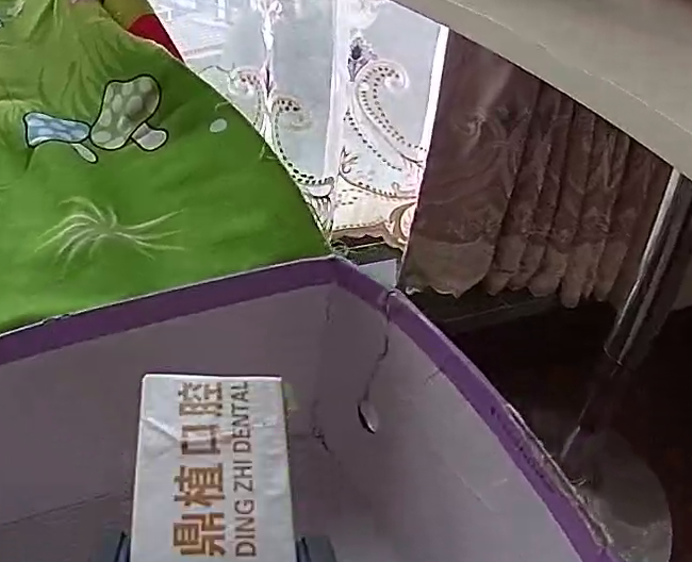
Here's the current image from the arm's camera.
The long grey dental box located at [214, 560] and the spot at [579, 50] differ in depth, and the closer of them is the long grey dental box located at [214, 560].
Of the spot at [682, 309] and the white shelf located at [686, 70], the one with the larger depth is the spot at [682, 309].
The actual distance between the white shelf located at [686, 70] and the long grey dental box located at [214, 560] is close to 0.384 meters.
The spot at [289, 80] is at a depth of 0.859 meters.
